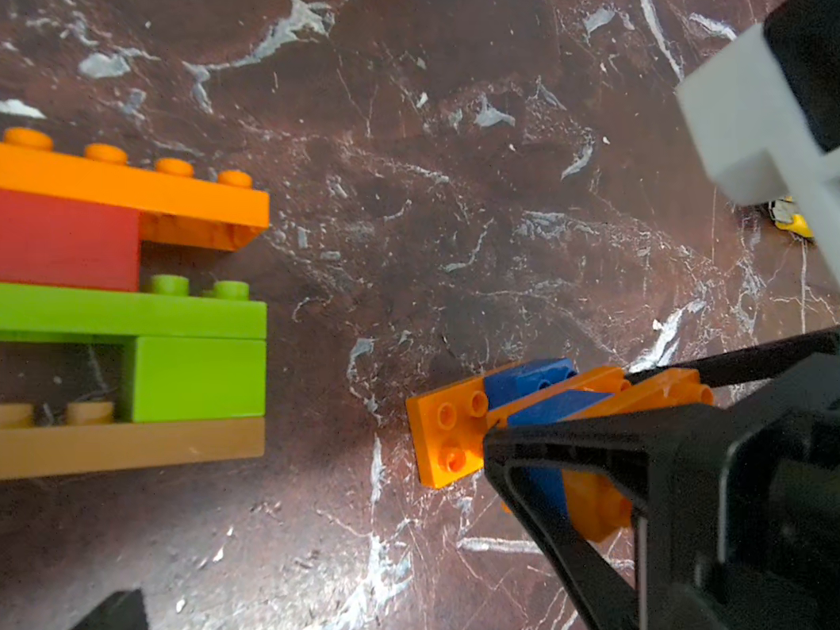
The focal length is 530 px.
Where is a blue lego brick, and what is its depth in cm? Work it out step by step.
Pixel: (529, 378)
Edge pixels: (485, 394), (572, 363)
Apparent size = √((572 - 485)² + (394 - 363)²) = 92 px
Physical size ≈ 3.6 cm
Depth = focal length × physical size / apparent size = 530 × 3.6 / 92 = 20.7 cm
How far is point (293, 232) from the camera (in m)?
0.186
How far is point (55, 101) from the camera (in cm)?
15.0
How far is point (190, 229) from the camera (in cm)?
14.7
